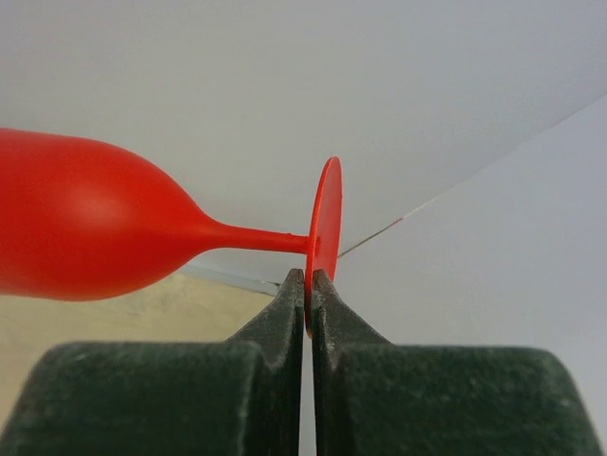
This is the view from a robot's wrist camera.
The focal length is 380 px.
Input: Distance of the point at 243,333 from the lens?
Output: Estimated at 86 mm.
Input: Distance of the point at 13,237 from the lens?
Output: Estimated at 151 mm.
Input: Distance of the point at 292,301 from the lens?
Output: Estimated at 105 mm.
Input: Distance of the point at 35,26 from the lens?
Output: Estimated at 310 mm.
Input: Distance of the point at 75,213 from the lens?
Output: Estimated at 151 mm.
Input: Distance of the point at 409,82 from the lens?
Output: Estimated at 382 mm.
